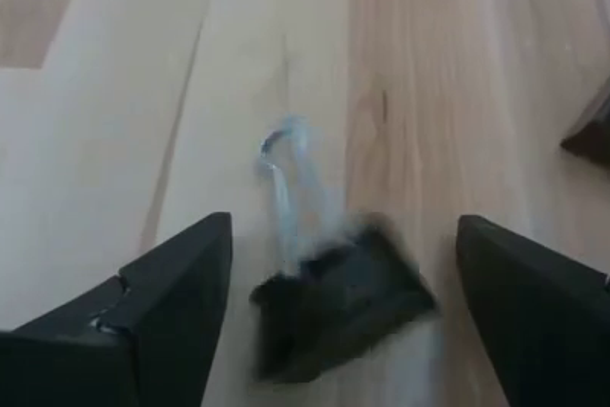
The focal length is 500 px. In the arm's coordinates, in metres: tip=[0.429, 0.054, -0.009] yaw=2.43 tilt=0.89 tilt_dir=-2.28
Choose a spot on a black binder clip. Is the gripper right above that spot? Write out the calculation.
Black binder clip: pixel (336, 290)
Going straight down, the gripper lands at: (345, 237)
Error right in the image ~ -0.003 m
Error up in the image ~ -0.015 m
Image right, in the arm's axes = (cos(yaw), sin(yaw)) = (cos(2.43), sin(2.43)) = (-0.757, 0.653)
Image up, in the arm's axes = (-sin(yaw), cos(yaw)) = (-0.653, -0.757)
Move = error right * image right + error up * image up = -0.003 * (-0.757, 0.653) + (-0.015) * (-0.653, -0.757) = (0.012, 0.009) m
Target = tip + move = (0.429, 0.054) + (0.012, 0.009) = (0.441, 0.063) m
Length of the move = sqrt(0.012**2 + 0.009**2) = 0.015 m
Lined up (within 0.02 m)? 0.015 < 0.02, so yes
